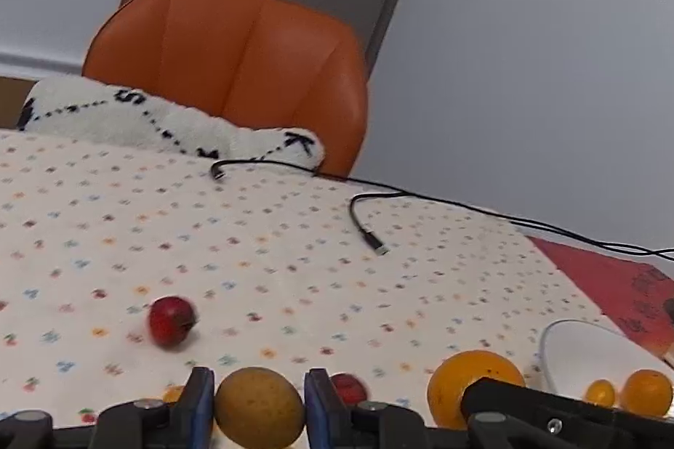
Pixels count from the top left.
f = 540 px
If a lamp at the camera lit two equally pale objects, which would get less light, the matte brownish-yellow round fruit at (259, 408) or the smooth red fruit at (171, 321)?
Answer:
the smooth red fruit
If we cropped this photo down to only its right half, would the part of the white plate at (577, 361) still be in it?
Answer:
yes
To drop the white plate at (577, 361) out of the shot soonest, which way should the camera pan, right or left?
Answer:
left
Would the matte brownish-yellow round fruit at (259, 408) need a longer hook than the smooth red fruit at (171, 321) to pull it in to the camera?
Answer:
no
